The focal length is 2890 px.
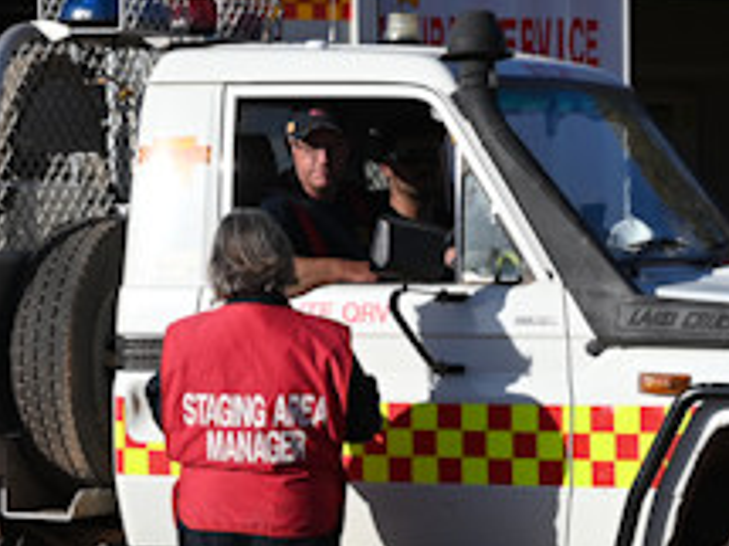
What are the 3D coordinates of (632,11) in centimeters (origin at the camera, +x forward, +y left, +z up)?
(1569, -145, 142)

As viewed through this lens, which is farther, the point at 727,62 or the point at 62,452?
the point at 727,62

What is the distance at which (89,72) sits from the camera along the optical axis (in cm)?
940

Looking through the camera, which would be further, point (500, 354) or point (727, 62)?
point (727, 62)

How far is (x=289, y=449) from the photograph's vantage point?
25.1 feet

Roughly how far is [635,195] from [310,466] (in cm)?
137

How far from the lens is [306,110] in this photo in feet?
27.7

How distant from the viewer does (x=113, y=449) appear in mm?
8414

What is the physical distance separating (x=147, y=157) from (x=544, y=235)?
1249 millimetres

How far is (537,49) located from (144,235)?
6.04 metres

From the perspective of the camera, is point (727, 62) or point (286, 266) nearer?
point (286, 266)

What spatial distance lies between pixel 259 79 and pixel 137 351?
2.82 feet

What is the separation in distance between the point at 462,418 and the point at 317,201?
2.75 feet

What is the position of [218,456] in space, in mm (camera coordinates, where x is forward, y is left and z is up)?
(7726, 389, -489)

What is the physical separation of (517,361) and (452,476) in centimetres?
38

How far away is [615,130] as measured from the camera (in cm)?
854

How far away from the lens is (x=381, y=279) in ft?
26.8

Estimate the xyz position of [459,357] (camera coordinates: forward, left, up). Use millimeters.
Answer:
(8025, -264, -235)

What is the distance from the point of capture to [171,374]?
25.6 ft

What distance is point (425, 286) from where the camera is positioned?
26.5 ft

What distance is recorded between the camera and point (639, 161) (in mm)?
8526
